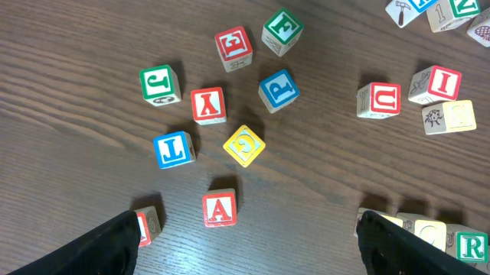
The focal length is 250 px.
1. With a forward move of 20 in, do the fingertips end up short of where they'd be level with the block @ (x=283, y=27)? Answer yes or no.
No
2. Does the gripper move away from the block @ (x=283, y=27) when it travels right? Answer yes or no.
No
3. Answer down or up: on screen, which way is the cube @ (x=278, y=88) from the block @ (x=283, y=27)?
down
4. State whether the fingertips appear to the right or left of the cube @ (x=278, y=88) in the image.
left
